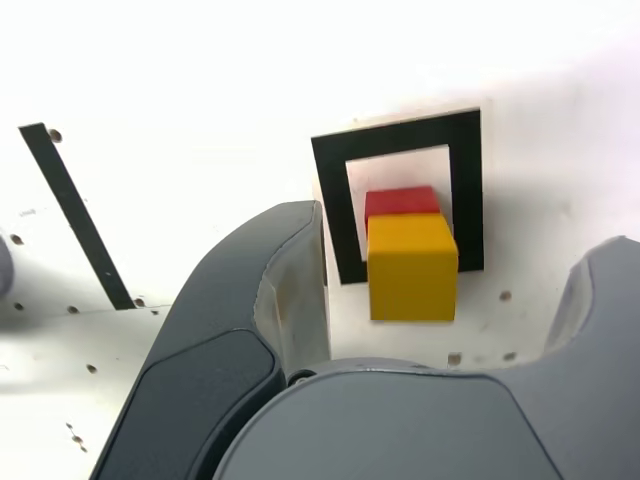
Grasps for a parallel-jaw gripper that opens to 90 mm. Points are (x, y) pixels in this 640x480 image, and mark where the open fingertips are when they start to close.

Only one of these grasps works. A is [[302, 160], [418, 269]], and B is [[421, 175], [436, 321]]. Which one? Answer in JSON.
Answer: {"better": "B", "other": "finger_hits_object"}

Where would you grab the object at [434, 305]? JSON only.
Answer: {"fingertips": [[347, 259], [468, 252]]}

